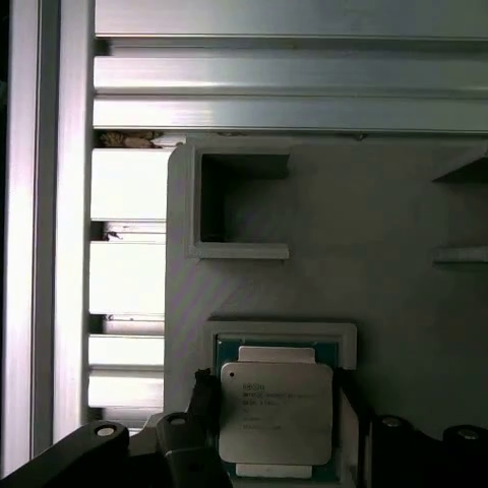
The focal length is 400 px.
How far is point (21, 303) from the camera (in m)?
0.171
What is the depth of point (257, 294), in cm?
16.5
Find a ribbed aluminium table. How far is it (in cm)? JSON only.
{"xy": [334, 76], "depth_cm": 17.2}
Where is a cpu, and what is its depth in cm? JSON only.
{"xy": [276, 415], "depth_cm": 15.0}
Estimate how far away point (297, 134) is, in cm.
17.3
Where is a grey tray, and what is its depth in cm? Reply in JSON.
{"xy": [385, 286], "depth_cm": 16.3}
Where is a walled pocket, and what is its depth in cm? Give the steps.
Position in the image: (238, 251)
Endpoints: (231, 146), (234, 259)
Size in pixels = √((234 − 231)² + (259 − 146)²) = 113 px
Physical size ≈ 3.6 cm
Distance = focal length × physical size / size in pixels = 400 × 3.6 / 113 = 12.7 cm
